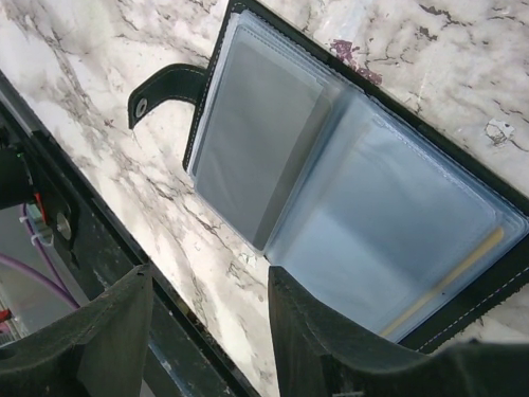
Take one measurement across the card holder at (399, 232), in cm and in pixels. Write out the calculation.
Actual span ≈ 16.8 cm
Edge pixels: (178, 67), (496, 303)
Apparent span = √((496 − 178)² + (303 − 67)²) = 396 px
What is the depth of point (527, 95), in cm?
11.9
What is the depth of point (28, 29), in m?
0.359
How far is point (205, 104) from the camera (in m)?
0.208
